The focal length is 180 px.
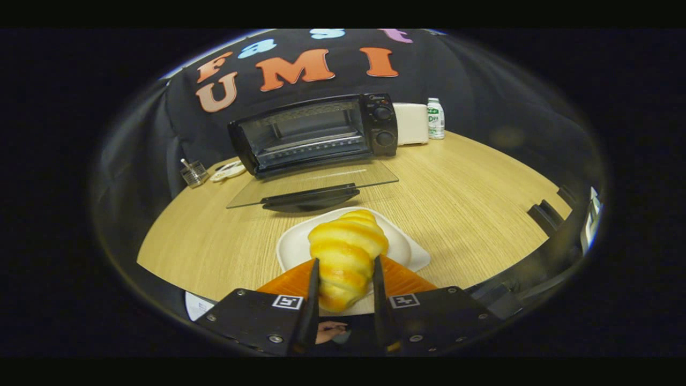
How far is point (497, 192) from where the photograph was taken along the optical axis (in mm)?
233

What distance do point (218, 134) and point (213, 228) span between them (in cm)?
89.2

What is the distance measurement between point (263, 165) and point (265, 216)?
6.76 inches

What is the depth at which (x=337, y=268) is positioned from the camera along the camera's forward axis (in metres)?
0.121

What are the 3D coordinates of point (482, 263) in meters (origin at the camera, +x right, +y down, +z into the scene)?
(0.156, 0.084, 0.146)

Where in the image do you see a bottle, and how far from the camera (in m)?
(435,118), 0.433 m

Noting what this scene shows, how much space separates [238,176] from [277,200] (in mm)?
358

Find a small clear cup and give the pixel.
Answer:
(194,172)

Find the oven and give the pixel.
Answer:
(316,131)

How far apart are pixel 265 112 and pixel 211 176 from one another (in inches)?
18.98

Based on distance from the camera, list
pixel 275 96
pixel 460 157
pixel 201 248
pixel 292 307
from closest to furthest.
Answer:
pixel 292 307, pixel 201 248, pixel 460 157, pixel 275 96

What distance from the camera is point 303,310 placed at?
66 mm

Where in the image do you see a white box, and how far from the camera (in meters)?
(411, 123), 0.388 meters

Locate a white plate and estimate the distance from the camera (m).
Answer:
(292, 244), 0.218 m

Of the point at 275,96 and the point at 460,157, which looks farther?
the point at 275,96

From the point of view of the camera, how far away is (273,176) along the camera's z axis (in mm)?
405

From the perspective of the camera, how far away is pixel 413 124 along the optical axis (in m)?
0.389

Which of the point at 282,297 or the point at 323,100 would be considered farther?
the point at 323,100

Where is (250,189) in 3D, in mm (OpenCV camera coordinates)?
(-235, -29, 377)

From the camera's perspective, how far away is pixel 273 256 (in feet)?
0.699

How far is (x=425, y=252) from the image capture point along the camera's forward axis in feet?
0.578

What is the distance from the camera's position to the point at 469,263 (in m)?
0.153

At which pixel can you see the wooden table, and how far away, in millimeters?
(471, 203), 230 millimeters
